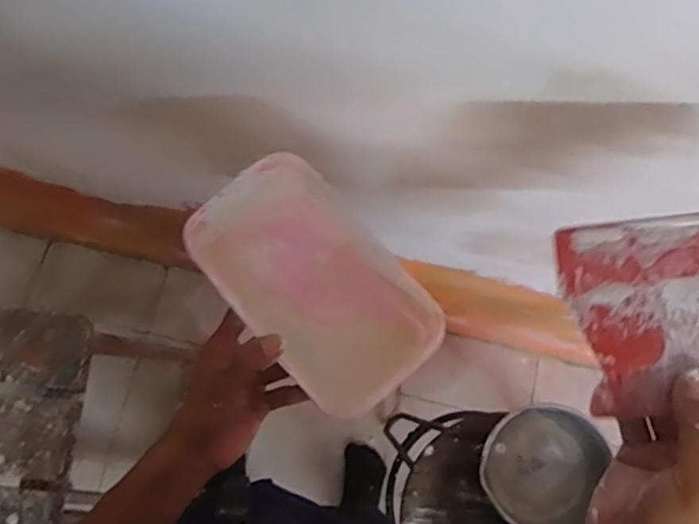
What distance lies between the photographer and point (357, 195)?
2.139 feet

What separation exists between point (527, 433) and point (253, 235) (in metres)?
0.583

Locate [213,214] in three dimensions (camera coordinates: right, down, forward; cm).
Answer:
(-10.2, -3.5, 45.9)

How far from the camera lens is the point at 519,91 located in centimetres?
40.5

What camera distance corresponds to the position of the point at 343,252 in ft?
1.646

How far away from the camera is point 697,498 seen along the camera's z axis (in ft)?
0.957

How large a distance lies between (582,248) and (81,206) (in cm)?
131.9

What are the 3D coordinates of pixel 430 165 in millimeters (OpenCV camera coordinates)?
(74, -89, 565)

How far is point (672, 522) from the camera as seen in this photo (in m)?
0.299

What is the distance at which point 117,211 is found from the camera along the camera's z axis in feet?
4.603

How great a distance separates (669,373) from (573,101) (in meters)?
0.182

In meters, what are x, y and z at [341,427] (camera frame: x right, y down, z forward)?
(-0.018, 0.361, 1.340)

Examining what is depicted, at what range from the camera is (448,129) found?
1.588ft

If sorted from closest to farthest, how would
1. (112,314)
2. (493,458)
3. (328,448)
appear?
(493,458)
(328,448)
(112,314)

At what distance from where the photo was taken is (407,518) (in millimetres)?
919

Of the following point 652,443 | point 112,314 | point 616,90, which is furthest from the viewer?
point 112,314

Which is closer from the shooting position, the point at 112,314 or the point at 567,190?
the point at 567,190

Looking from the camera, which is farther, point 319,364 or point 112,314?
point 112,314

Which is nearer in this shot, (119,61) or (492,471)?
(119,61)

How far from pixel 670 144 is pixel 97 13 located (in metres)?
0.428

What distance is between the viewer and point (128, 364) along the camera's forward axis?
142.3cm

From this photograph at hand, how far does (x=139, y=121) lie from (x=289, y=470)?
0.884 m

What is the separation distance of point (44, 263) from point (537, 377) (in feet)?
3.914
